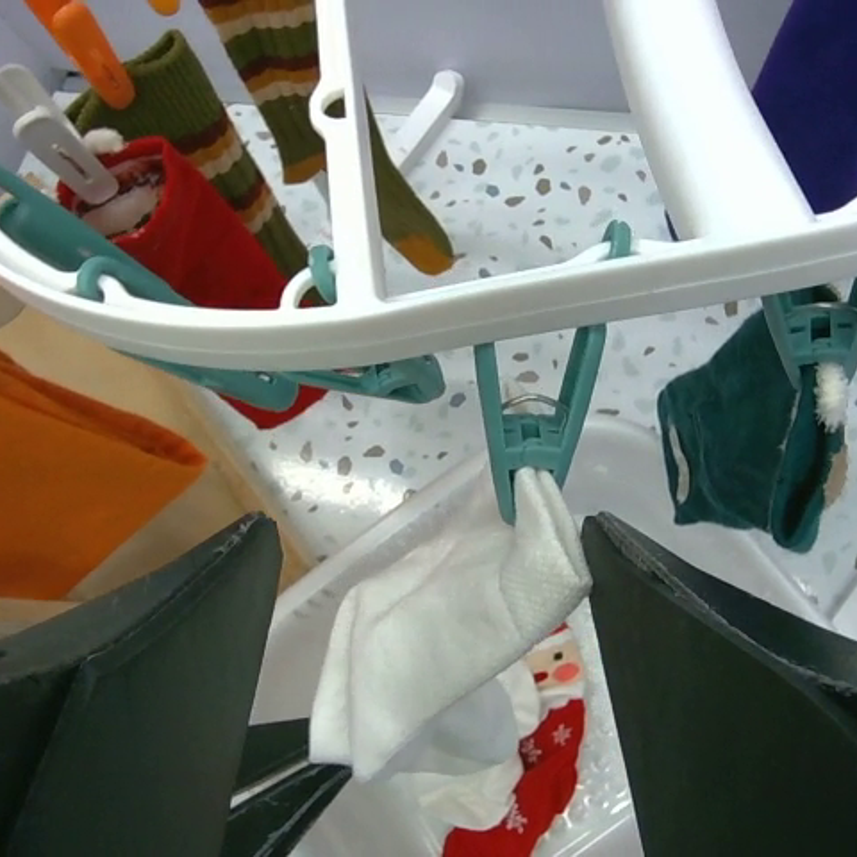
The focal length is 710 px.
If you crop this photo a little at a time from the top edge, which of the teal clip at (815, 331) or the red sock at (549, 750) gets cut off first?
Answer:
The teal clip.
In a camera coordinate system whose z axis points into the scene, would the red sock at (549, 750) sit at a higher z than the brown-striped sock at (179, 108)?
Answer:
Yes.
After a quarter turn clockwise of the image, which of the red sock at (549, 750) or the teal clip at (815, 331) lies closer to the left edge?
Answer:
The red sock.
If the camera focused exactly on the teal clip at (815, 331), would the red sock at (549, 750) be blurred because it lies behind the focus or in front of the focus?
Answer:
Behind the focus.
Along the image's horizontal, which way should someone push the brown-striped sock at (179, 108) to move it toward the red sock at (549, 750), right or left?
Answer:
Right.
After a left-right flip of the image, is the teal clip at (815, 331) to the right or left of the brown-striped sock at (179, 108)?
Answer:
Left.
